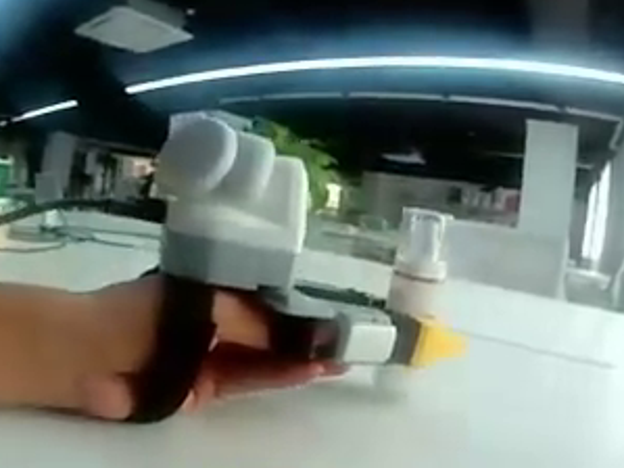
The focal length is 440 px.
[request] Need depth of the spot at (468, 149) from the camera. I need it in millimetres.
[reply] Looking through the camera, the spot at (468, 149) is about 5101 millimetres away.
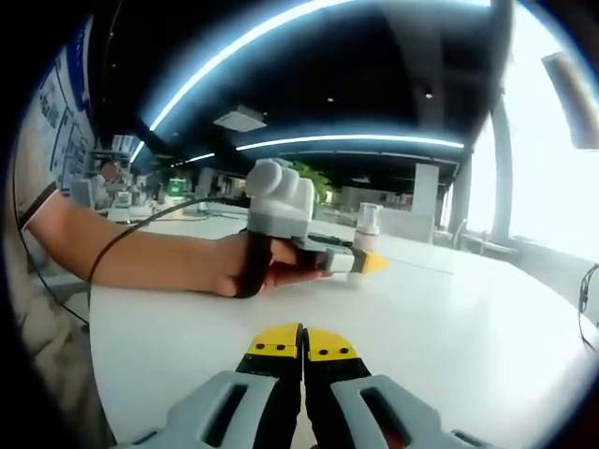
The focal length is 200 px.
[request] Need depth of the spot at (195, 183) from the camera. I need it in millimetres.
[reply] Looking through the camera, the spot at (195, 183) is about 4582 millimetres away.
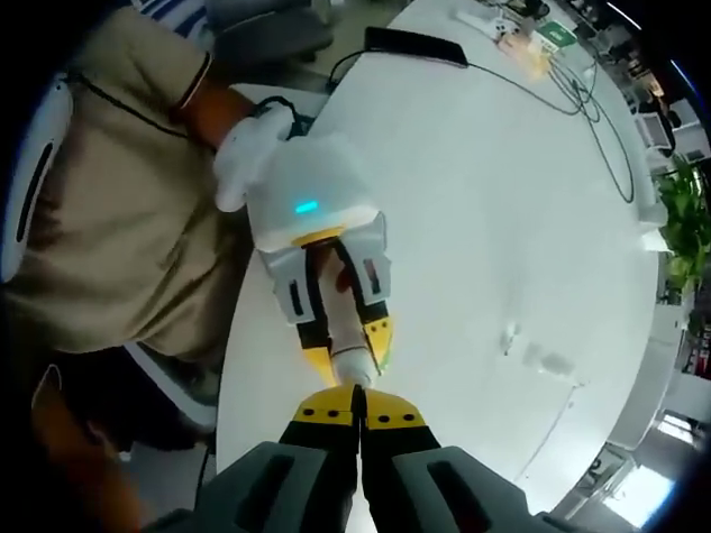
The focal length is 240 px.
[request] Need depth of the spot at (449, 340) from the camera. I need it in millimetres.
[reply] Looking through the camera, the spot at (449, 340) is about 237 millimetres away.
